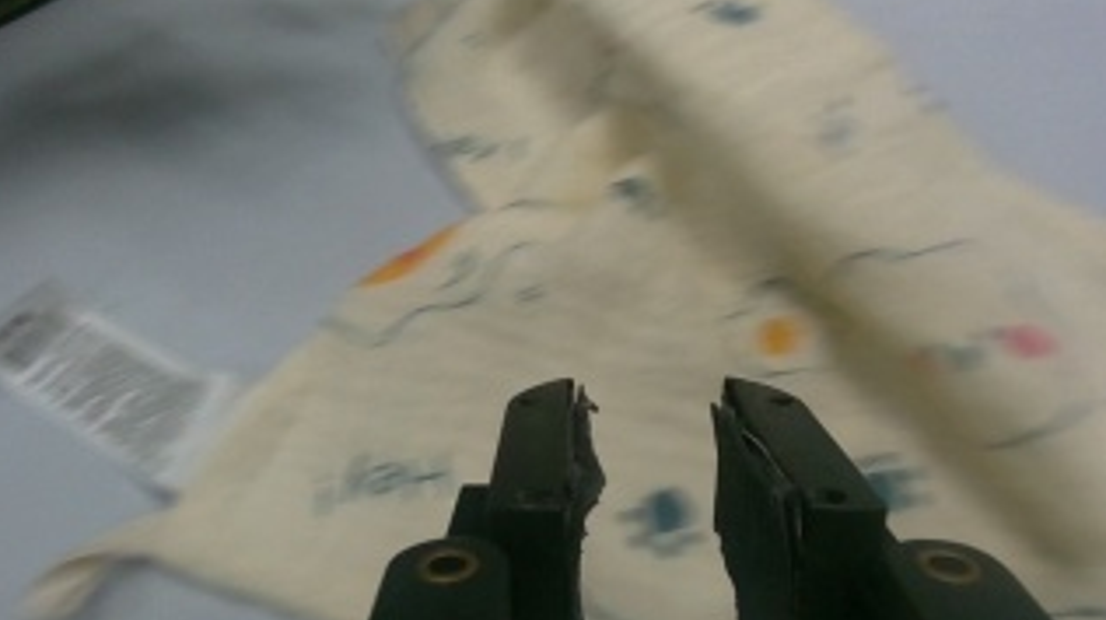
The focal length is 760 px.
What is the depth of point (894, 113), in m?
0.22
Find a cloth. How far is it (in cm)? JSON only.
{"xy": [820, 278], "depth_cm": 18.8}
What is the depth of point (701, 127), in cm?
21.9
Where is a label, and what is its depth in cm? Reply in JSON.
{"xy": [106, 387], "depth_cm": 20.0}
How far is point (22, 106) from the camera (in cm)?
27.2
